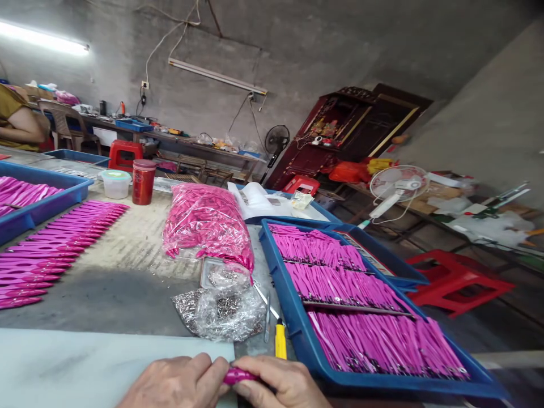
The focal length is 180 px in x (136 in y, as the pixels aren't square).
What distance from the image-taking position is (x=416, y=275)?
35.43 inches

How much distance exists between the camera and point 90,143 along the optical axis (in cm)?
181.7

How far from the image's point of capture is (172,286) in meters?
0.304

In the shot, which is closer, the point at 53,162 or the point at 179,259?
the point at 179,259

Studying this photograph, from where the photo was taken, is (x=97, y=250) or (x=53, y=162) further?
(x=53, y=162)

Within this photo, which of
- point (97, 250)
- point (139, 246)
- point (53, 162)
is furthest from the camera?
point (53, 162)

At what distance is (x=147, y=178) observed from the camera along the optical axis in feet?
1.477

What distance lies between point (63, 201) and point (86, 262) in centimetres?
24.1

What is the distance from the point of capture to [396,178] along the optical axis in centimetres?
200.4

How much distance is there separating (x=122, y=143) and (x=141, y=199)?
6.020 feet

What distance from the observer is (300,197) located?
0.961 metres

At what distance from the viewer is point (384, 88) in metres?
2.419

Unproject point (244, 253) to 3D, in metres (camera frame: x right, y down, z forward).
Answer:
(-0.068, 0.167, 0.441)

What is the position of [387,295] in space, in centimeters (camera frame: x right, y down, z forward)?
(24.0, 26.8, 47.3)

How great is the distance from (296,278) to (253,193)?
1.545ft

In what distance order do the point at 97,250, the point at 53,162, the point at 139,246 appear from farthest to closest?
the point at 53,162 → the point at 139,246 → the point at 97,250

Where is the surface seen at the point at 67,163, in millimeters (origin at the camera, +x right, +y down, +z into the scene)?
(-828, -224, 522)

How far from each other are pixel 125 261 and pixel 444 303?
6.952ft

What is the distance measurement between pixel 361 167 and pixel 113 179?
8.997 feet

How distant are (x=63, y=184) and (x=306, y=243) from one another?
74.6 cm

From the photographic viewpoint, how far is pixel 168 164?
2.392 m

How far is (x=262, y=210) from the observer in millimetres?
658

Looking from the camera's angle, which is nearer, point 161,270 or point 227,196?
point 161,270
